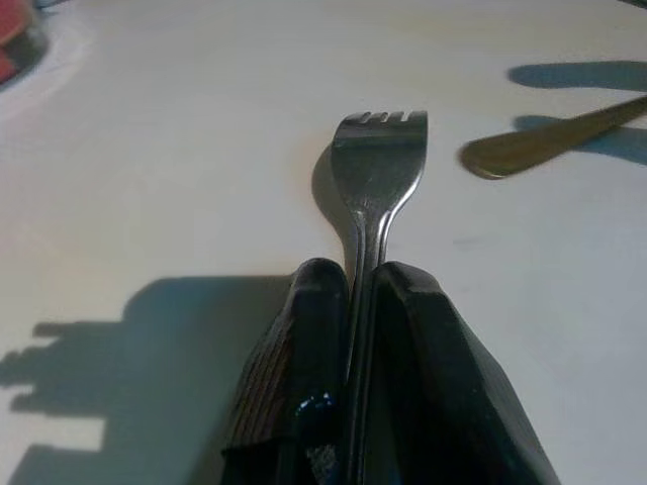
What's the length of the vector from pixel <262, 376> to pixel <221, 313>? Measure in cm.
4.4 cm.
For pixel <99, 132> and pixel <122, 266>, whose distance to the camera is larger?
Pixel <99, 132>.
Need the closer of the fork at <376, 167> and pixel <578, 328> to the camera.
Pixel <578, 328>.
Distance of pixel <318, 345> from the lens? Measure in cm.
6.5 cm.
